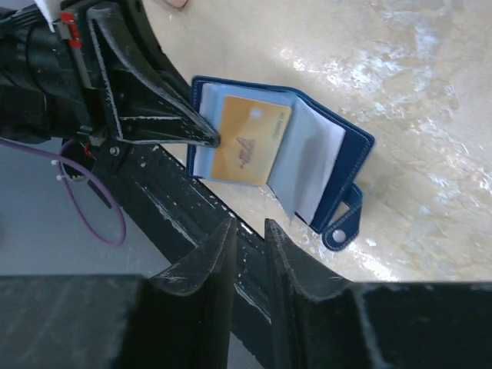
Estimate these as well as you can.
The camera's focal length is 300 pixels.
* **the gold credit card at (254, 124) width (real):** 49 millimetres
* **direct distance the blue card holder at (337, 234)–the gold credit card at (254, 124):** 106 millimetres
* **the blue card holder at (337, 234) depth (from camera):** 222 millimetres
